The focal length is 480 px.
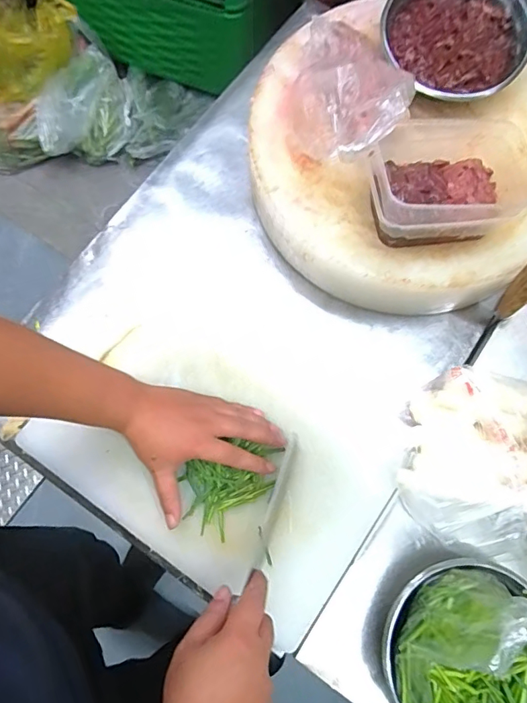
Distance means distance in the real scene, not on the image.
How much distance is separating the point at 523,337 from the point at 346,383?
0.224m

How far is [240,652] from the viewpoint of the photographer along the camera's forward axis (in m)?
0.371

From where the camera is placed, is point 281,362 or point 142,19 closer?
point 281,362

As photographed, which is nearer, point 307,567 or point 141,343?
point 307,567

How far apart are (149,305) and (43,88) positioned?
3.911 ft

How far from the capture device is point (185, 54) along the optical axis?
143.9 centimetres

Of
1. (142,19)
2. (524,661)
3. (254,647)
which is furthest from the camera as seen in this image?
(142,19)

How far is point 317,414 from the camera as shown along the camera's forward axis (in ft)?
1.892

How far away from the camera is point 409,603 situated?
18.07 inches

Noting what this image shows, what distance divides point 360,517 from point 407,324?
252mm

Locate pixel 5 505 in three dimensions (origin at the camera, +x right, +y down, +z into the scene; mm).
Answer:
(-317, 191, 572)

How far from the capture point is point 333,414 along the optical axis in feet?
1.892

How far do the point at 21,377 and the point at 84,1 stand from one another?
4.653 feet

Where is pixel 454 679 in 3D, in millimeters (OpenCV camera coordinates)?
(176, 302, 417)

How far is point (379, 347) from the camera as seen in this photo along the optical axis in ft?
2.022

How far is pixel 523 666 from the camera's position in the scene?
0.433 m

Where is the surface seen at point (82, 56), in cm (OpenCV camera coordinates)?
(-53.0, -85.6, 145.8)

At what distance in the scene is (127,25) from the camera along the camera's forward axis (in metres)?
1.410

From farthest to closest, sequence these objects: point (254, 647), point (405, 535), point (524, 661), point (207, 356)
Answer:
point (207, 356) → point (405, 535) → point (524, 661) → point (254, 647)

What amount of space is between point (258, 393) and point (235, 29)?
3.996ft

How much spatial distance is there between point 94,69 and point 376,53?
118.3 centimetres

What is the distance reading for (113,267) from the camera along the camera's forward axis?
0.629m

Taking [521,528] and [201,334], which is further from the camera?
[201,334]
